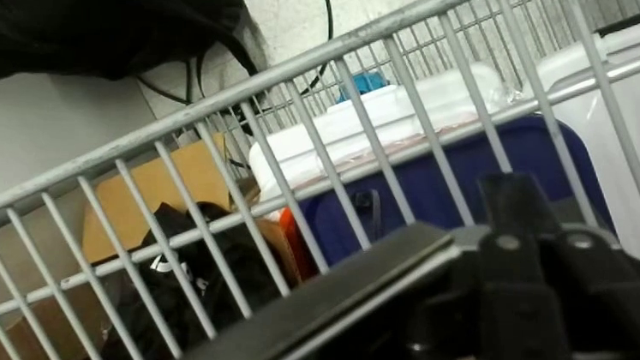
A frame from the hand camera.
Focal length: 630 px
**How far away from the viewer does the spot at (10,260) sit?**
26.3 inches or so.

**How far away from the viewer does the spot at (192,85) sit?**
40.0 inches or so.

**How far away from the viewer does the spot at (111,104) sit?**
36.4 inches or so.

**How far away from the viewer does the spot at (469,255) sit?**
5.0 inches or so.

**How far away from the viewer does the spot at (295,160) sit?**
26.9 inches or so.

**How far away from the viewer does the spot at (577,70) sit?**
22.3 inches or so.

